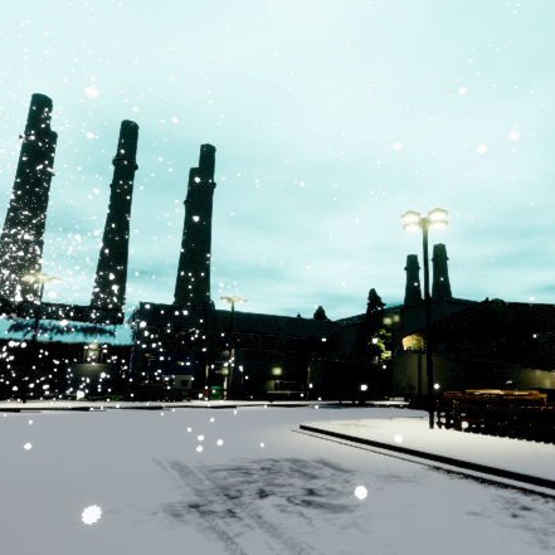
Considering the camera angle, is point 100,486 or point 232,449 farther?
point 232,449

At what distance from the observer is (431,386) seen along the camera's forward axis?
17.0 m

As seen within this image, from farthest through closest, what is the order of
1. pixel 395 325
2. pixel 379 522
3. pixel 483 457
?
pixel 395 325, pixel 483 457, pixel 379 522

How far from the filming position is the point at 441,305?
6174 centimetres

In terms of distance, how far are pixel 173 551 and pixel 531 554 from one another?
4764mm

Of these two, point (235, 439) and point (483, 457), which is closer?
point (483, 457)

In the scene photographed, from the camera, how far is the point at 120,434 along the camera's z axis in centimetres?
1694

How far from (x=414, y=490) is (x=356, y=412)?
22834mm

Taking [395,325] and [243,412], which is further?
[395,325]

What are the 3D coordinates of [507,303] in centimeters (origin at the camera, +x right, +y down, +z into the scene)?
(2119, 259, 3449)

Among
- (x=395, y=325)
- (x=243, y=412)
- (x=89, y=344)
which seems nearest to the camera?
(x=243, y=412)

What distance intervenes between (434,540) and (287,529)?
2.19 m

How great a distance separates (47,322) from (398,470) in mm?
46885

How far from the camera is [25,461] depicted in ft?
37.9

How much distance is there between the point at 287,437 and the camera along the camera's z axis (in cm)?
1608

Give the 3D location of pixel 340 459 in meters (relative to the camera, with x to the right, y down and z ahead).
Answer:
(1.88, 5.40, 11.30)

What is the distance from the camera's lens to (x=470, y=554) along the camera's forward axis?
4853 mm

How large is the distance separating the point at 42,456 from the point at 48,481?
11.8 feet

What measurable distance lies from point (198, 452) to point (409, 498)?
7466 mm

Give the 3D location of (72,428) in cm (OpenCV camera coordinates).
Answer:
(-912, 698, 1910)

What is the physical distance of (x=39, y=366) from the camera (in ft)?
152

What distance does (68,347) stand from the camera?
157 feet

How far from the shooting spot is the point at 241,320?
159 ft
